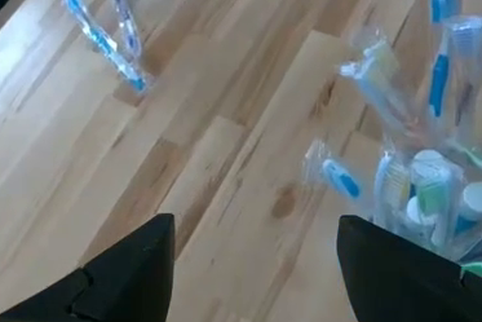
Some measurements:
(1) Report the distance the holder located at (441, 184) lies ahead of the fingertips along the gripper's heading.
Solution: 3.8 inches
(2) The holder located at (441, 184) sideways from the fingers: how far?
Solution: 4.1 inches right
